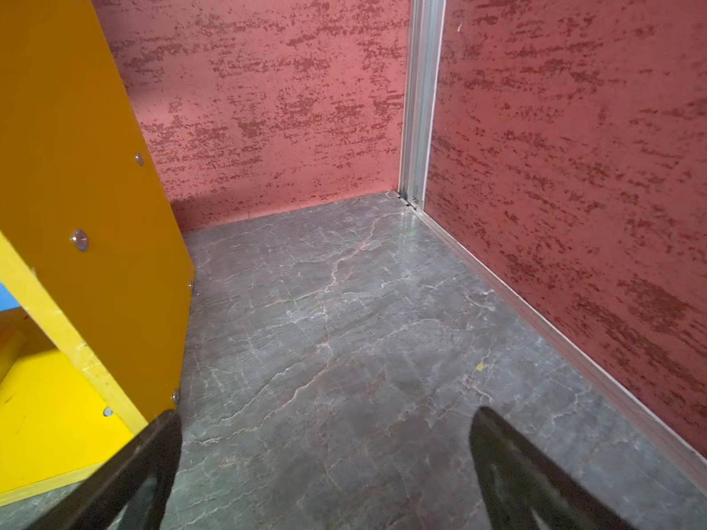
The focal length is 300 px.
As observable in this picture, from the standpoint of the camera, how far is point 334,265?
0.34 metres

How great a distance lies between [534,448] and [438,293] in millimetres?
230

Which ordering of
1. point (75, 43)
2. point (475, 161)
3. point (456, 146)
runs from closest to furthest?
point (75, 43) < point (475, 161) < point (456, 146)

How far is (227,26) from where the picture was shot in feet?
1.08

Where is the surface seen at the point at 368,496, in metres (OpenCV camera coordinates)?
(0.007, 0.126, 0.178)

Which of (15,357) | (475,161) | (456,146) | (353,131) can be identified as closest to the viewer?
(15,357)

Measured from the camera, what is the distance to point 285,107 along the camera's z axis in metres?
0.40

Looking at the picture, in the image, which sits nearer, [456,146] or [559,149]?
[559,149]

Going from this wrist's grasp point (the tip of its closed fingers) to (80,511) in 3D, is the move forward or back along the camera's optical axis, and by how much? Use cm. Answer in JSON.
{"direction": "back", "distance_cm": 4.0}

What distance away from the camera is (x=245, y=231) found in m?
0.41

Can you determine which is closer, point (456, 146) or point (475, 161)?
point (475, 161)

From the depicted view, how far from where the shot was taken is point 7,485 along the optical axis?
0.533 feet

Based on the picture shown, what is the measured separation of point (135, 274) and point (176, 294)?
76 mm

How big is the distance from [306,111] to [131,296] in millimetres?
332

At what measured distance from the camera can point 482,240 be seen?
41.2 cm

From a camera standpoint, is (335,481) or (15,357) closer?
(335,481)

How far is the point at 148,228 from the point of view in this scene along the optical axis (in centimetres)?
22.1

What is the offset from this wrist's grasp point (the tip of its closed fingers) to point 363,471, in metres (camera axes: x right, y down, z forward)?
(0.017, 0.070, 0.093)

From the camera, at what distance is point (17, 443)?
179 millimetres

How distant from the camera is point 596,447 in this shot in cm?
20.2

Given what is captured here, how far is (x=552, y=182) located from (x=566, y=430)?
20.2 centimetres

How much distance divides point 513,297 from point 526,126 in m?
0.17

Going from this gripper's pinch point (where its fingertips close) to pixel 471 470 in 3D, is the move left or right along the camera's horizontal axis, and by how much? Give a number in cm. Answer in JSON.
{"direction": "right", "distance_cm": 8.1}

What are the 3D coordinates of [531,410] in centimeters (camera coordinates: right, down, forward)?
(11.8, 9.2, 21.8)

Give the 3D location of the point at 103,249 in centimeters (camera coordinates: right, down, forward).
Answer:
(-13.9, -0.8, 15.0)

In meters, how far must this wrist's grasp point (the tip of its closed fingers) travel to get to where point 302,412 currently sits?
0.13

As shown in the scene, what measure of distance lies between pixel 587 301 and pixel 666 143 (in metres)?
0.13
